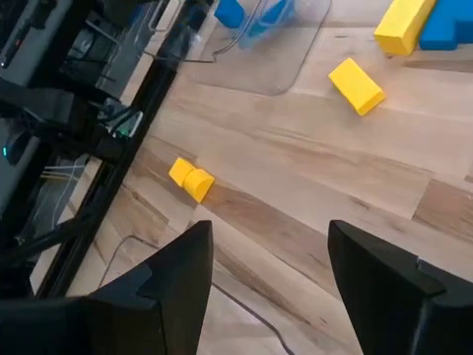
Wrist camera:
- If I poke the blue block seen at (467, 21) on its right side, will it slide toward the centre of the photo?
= yes
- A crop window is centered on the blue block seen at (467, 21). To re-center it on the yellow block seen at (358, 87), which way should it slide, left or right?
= left
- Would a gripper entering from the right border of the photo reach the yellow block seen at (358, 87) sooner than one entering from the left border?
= yes
